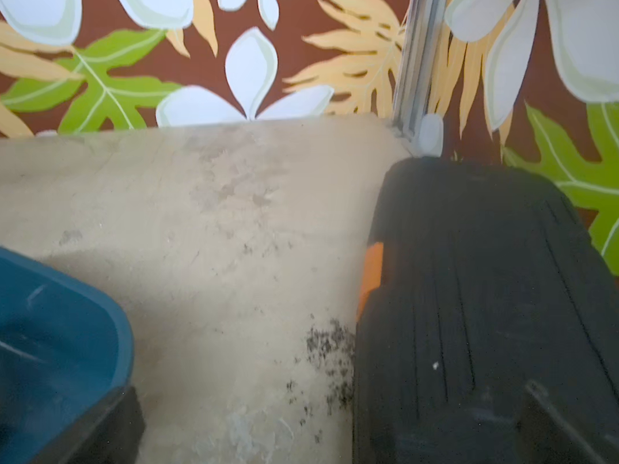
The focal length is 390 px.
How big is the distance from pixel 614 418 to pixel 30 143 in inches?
20.81

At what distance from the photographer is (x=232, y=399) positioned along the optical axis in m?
0.231

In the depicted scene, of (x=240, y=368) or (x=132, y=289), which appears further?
(x=132, y=289)

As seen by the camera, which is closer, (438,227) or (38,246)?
(438,227)

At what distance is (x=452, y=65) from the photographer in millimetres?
462

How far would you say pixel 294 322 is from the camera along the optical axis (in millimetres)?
270

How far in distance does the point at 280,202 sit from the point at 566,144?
0.854 ft

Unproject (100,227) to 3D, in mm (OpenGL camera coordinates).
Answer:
(-174, 5, -333)

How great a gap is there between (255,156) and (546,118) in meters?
0.292

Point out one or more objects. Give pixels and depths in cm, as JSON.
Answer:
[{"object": "black case", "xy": [481, 291], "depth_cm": 20.4}]

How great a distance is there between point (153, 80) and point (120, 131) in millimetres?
68

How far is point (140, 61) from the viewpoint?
0.435 m

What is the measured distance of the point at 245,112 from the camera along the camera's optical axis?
0.501 meters

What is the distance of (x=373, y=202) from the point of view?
0.373m

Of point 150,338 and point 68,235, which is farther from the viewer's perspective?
point 68,235

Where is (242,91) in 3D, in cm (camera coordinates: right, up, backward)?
(-8.5, 16.9, -48.5)

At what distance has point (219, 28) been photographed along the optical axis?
0.433m

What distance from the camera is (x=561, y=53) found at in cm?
31.2
